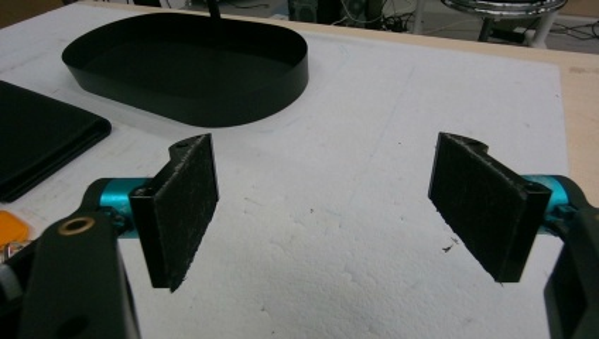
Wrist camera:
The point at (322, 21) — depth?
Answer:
152.4 cm, roughly.
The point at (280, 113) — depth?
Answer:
27.2 cm, roughly.
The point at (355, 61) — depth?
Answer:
33.1 cm, roughly.
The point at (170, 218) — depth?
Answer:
7.6 cm, roughly.
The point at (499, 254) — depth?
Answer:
8.1 cm, roughly.
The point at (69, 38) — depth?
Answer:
46.2 cm, roughly.
